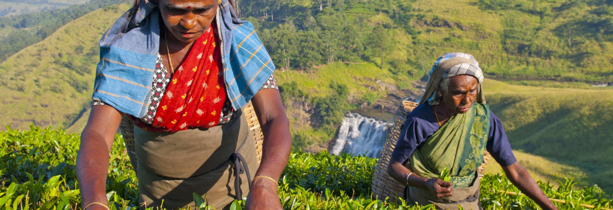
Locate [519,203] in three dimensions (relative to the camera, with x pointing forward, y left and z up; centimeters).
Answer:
(323, -140, -65)

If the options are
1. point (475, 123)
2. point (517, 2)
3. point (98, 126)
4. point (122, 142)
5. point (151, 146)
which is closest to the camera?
point (98, 126)

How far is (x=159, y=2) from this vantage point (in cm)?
168

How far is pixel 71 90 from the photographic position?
2645 inches

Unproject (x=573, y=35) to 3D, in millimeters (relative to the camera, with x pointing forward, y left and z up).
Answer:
(46781, -25464, 6601)

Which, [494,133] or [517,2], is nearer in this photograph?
[494,133]

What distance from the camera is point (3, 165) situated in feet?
8.90

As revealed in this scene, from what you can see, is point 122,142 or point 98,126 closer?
point 98,126

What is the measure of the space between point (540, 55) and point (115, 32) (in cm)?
5115

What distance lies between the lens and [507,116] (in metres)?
30.4

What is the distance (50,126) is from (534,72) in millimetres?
47539

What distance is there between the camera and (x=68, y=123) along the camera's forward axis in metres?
61.1

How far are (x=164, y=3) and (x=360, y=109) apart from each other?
43560mm

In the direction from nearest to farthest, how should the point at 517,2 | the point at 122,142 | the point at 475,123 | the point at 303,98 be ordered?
the point at 475,123
the point at 122,142
the point at 303,98
the point at 517,2

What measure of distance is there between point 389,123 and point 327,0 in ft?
127

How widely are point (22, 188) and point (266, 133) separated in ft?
3.17

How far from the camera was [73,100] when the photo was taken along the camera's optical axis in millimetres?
65188

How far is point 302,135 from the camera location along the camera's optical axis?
136 feet

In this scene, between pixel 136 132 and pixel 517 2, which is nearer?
pixel 136 132

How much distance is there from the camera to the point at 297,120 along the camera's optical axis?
4397 cm

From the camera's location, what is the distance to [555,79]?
42.4 meters

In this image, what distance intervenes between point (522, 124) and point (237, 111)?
101 ft

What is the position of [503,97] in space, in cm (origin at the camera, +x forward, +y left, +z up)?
(3266, -1309, 48)
